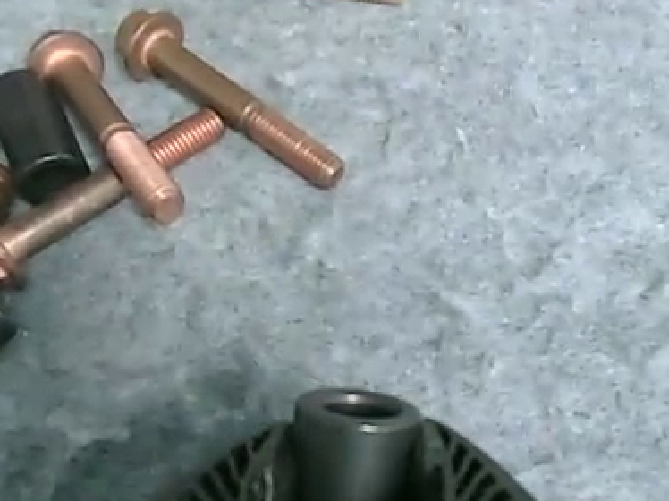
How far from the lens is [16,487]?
6.83 inches

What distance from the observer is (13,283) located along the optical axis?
0.651 ft

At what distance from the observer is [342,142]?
22.3cm

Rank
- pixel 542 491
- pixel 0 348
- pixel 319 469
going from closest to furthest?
1. pixel 319 469
2. pixel 542 491
3. pixel 0 348

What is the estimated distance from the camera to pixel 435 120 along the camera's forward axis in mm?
226

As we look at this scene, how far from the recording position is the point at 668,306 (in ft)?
0.628

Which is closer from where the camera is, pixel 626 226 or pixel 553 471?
pixel 553 471

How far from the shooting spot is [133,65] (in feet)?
0.759

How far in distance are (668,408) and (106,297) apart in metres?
0.134

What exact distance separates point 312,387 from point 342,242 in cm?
4.0

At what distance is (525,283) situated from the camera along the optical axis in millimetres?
196

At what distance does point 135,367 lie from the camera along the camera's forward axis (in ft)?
0.616

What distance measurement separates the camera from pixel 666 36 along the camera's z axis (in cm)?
24.2

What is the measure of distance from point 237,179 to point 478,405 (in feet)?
0.288

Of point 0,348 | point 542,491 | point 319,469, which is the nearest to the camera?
point 319,469

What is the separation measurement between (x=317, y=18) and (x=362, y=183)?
64mm

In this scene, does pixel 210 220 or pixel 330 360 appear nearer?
pixel 330 360

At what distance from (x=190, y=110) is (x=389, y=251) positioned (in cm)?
7.2

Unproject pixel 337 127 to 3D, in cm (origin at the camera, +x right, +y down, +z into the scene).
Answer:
(0.1, -3.4, 22.6)

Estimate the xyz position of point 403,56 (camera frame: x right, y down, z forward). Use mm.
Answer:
(20, -57, 240)

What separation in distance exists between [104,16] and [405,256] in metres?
0.123

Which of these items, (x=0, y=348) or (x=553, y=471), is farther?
(x=0, y=348)

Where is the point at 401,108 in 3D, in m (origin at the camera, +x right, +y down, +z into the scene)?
(0.019, -0.040, 0.229)
